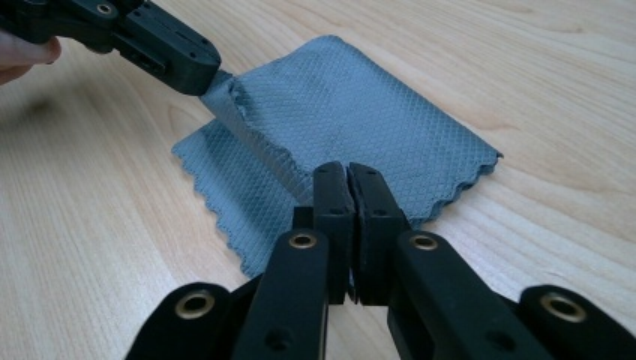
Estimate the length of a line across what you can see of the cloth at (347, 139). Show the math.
Actual size ≈ 12.2 cm
Opposite edges: (204, 195), (434, 106)
Apparent size = sqrt((434 - 204)^2 + (195 - 106)^2) = 247 px
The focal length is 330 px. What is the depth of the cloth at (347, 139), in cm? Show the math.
Depth = focal length * actual size / apparent size = 330 * 12.2 / 247 = 16.3 cm
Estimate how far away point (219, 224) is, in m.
0.154
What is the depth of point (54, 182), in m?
0.185
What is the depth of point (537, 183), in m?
0.150
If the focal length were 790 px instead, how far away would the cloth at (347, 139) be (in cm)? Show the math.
Depth = focal length * actual size / apparent size = 790 * 12.2 / 247 = 39.0 cm
